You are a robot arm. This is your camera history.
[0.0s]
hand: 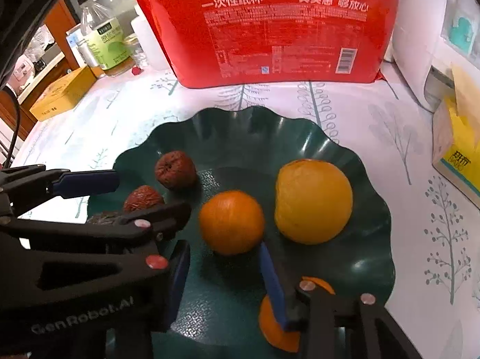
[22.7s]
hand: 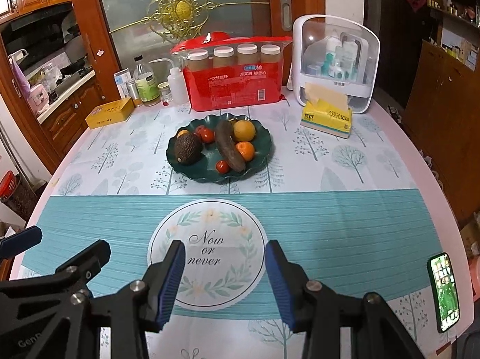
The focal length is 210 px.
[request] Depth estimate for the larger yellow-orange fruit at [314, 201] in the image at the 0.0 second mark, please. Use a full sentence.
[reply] Measured from the camera, the larger yellow-orange fruit at [314, 201] in the image at the 0.0 second mark is 10.6 centimetres away.
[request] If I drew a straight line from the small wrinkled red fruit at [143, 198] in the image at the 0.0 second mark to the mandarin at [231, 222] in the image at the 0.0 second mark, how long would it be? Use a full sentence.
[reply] Taking depth into account, the small wrinkled red fruit at [143, 198] in the image at the 0.0 second mark and the mandarin at [231, 222] in the image at the 0.0 second mark are 7.2 centimetres apart.
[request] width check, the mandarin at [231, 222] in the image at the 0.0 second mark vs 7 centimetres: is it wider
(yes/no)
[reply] no
